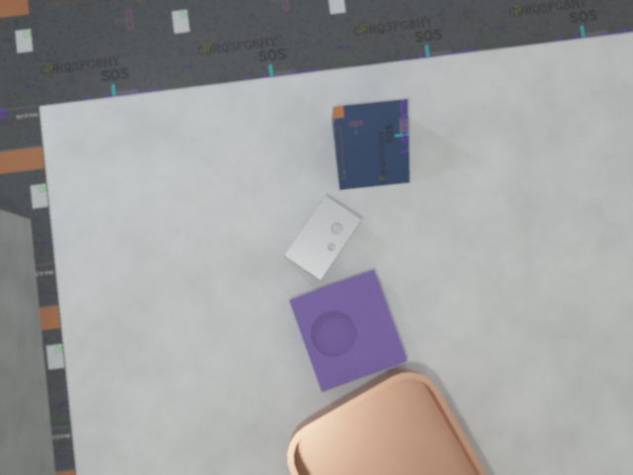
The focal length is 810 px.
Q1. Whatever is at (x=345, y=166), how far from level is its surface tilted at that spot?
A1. 36°.

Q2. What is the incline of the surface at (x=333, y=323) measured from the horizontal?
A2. 0°.

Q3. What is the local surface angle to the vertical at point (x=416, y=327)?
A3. 90°.

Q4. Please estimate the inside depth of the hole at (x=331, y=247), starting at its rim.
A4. 9 mm.

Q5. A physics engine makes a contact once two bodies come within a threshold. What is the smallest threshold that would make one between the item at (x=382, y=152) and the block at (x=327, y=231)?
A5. 13 mm.

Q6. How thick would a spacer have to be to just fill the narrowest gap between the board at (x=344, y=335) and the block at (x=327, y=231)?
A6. 7 mm.

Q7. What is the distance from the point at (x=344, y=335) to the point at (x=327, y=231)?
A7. 95 mm.

